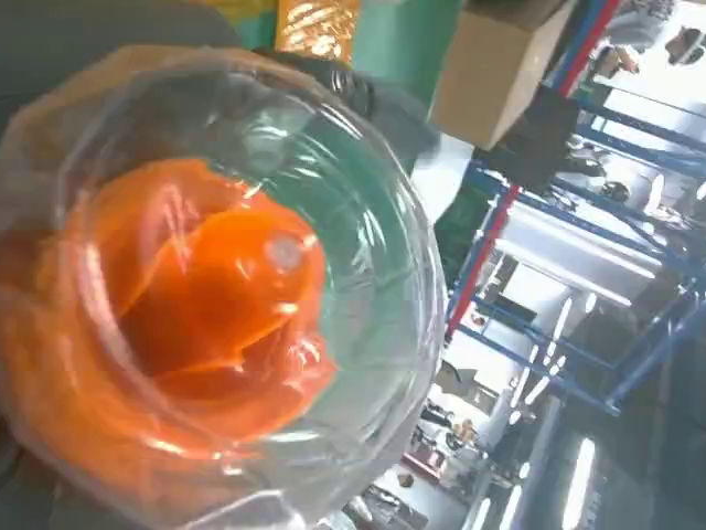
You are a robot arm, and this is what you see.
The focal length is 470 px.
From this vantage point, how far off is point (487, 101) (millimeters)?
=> The depth is 809 millimeters.
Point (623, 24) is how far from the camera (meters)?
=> Roughly 2.80 meters.
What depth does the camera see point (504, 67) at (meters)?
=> 0.76 meters from the camera.
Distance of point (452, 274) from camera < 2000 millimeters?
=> nope
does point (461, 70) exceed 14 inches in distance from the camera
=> yep
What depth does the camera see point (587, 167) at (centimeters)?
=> The camera is 305 centimeters from point (587, 167).
